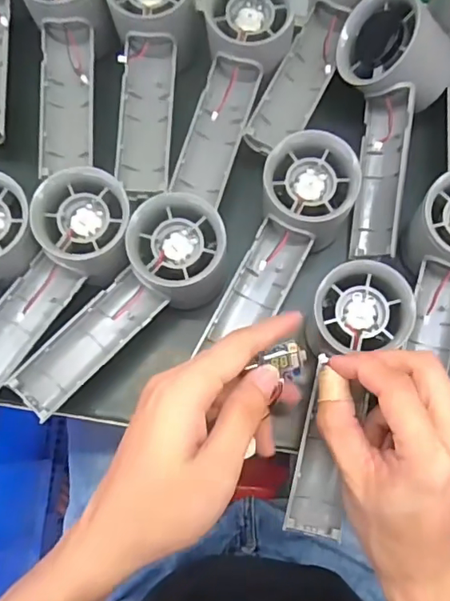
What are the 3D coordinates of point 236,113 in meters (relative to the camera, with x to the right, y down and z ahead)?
(0.008, -0.124, 0.368)

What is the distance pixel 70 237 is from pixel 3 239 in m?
0.04

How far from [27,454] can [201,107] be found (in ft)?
1.53

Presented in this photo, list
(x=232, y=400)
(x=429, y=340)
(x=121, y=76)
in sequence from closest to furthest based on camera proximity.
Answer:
(x=232, y=400) < (x=429, y=340) < (x=121, y=76)

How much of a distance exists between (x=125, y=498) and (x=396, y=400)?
0.14 m

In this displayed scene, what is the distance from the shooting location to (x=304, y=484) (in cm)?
29.4

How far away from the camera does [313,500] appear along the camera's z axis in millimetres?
292

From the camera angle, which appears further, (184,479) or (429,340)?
(429,340)

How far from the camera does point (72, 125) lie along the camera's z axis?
0.37 metres

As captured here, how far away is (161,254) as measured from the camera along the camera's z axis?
317 mm

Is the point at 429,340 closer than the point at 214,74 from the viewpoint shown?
Yes

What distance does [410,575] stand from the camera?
0.25m

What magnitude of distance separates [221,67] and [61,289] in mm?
180

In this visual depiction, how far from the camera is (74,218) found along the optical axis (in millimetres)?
326

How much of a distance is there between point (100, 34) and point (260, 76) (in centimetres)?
11.2

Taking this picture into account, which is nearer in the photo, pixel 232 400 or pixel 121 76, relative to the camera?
pixel 232 400

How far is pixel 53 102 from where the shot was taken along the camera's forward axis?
1.215 feet

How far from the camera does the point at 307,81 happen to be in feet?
1.23

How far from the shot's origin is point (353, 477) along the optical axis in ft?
0.85

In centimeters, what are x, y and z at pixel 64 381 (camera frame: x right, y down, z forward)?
(-9.9, 5.1, 32.2)

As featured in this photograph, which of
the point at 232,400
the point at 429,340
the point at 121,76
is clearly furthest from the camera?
the point at 121,76

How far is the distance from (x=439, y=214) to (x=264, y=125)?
127mm

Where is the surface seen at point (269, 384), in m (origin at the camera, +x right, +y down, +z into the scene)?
(0.023, 0.044, 0.262)
